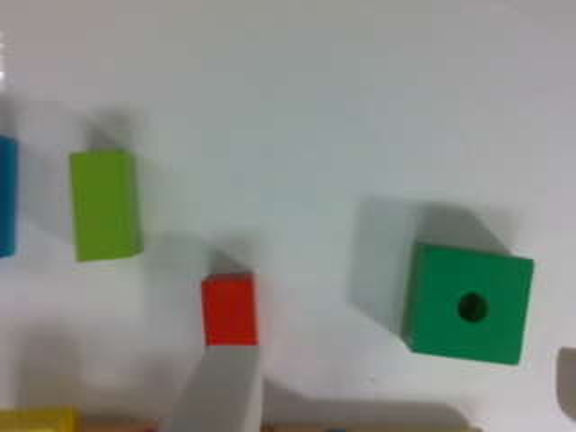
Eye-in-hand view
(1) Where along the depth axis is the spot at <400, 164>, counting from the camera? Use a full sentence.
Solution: The distance between the lens and the spot at <400, 164> is 13.0 in.
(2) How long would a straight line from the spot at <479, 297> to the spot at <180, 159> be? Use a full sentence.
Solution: Going straight from the spot at <479, 297> to the spot at <180, 159> covers 7.5 in.
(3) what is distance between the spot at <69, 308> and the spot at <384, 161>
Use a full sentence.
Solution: In the real scene, the spot at <69, 308> and the spot at <384, 161> are separated by 8.2 in, point to point.
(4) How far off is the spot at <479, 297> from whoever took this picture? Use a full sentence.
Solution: Seen from the camera, the spot at <479, 297> lies at a depth of 12.3 in.
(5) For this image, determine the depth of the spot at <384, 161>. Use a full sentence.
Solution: In this image, the depth of the spot at <384, 161> is roughly 13.0 in.
